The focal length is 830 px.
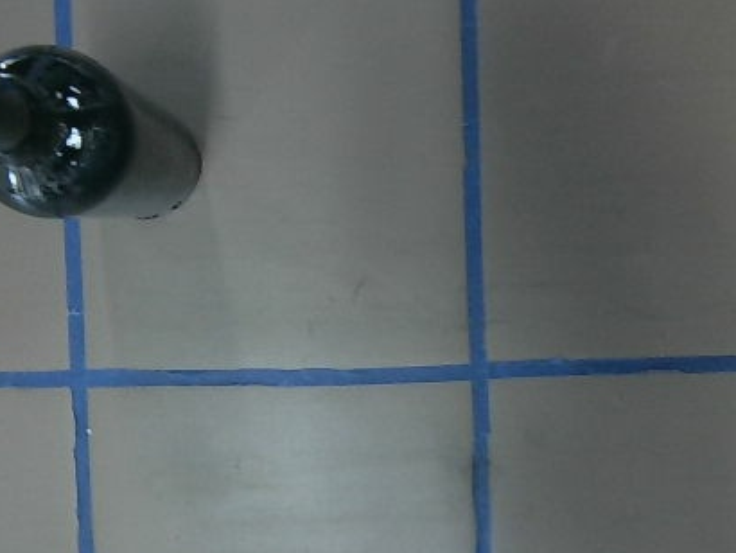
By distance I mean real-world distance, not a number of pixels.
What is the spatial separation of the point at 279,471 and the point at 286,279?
0.116 meters

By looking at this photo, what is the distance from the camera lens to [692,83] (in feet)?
1.601

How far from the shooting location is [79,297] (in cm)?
49.7

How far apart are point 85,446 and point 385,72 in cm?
28.8

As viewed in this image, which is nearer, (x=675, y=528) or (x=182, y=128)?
(x=182, y=128)

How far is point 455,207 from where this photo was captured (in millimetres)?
492

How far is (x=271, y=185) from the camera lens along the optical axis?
0.493m

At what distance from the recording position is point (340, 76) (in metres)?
0.489

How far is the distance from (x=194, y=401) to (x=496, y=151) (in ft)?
0.767

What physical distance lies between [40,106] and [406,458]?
0.985ft

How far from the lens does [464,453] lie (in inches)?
19.64

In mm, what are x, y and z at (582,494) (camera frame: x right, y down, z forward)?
(128, 131, 499)

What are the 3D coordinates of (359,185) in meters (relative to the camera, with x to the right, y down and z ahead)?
(-0.005, -0.054, 0.492)

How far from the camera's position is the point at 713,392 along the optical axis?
496 mm

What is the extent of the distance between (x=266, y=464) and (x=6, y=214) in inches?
8.56

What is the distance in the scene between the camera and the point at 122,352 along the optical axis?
49.8 cm

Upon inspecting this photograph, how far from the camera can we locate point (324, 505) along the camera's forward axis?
0.501m

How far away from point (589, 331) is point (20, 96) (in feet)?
1.123

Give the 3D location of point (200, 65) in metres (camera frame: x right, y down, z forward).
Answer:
(-0.099, -0.125, 0.490)
